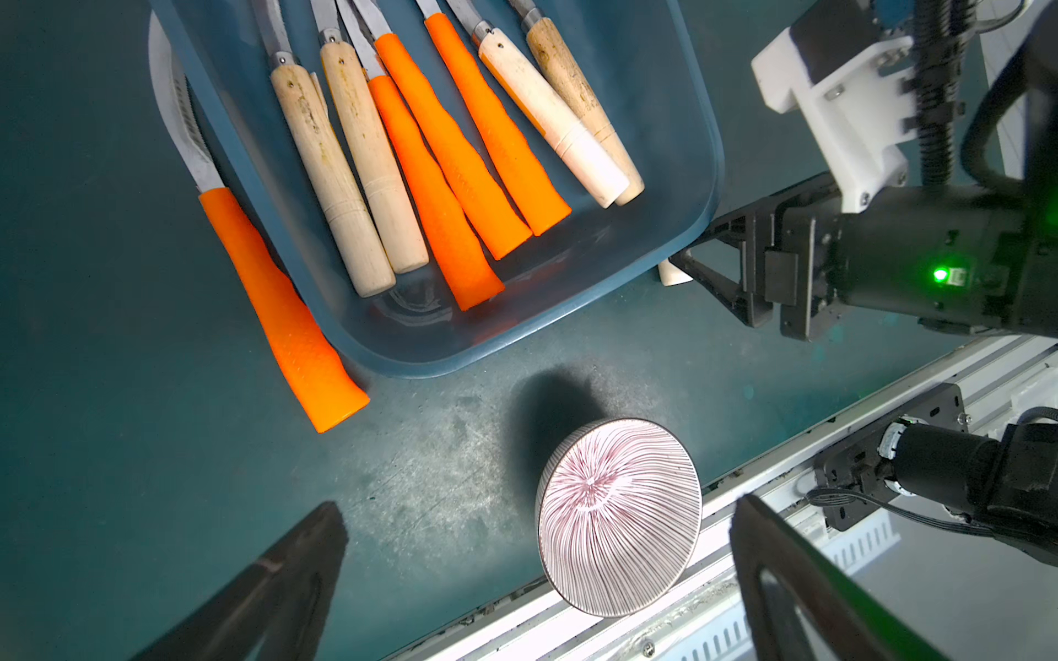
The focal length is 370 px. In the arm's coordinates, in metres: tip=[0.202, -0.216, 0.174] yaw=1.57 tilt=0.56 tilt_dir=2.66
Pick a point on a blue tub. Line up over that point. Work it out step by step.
Blue tub: pixel (405, 331)
Spot straight below the gripper: (458, 406)
Offset right in the image ≈ -0.034 m
Offset up in the image ≈ 0.048 m
Image right, in the arm's axes = (cos(yaw), sin(yaw)) = (cos(1.57), sin(1.57)) = (0.001, 1.000)
Image up, in the arm's axes = (-sin(yaw), cos(yaw)) = (-1.000, 0.001)
Move = offset right * image right + offset up * image up = -0.034 * (0.001, 1.000) + 0.048 * (-1.000, 0.001) = (-0.048, -0.034) m
New position = tip + move = (0.202, -0.216) + (-0.048, -0.034) = (0.154, -0.250) m
Length of the move = sqrt((-0.048)^2 + (-0.034)^2) = 0.059 m
Lined up to begin with (within 0.02 m)? 0.059 >= 0.02, so no
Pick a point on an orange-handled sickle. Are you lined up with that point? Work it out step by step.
Orange-handled sickle: pixel (468, 274)
Spot straight below the gripper: (458, 406)
Offset right in the image ≈ 0.004 m
Offset up in the image ≈ 0.082 m
Image right, in the arm's axes = (cos(yaw), sin(yaw)) = (cos(1.57), sin(1.57)) = (0.001, 1.000)
Image up, in the arm's axes = (-sin(yaw), cos(yaw)) = (-1.000, 0.001)
Move = offset right * image right + offset up * image up = 0.004 * (0.001, 1.000) + 0.082 * (-1.000, 0.001) = (-0.082, 0.004) m
New position = tip + move = (0.202, -0.216) + (-0.082, 0.004) = (0.120, -0.212) m
Length of the move = sqrt((-0.082)^2 + 0.004^2) = 0.082 m
Lined up (within 0.02 m)? 0.082 >= 0.02, so no
